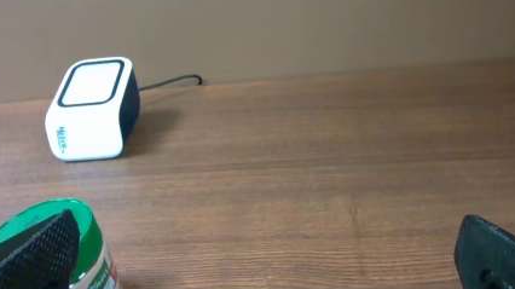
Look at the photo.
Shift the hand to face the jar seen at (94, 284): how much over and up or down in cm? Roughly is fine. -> left: 11, down: 15
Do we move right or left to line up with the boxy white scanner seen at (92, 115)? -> left
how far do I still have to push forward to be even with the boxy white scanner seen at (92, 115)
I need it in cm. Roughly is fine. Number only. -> 33
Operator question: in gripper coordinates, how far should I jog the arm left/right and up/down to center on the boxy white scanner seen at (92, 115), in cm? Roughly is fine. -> left: 21, down: 15
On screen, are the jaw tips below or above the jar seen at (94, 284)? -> above
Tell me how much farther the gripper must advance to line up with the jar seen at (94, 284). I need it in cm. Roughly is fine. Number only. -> 10
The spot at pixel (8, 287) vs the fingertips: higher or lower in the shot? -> lower
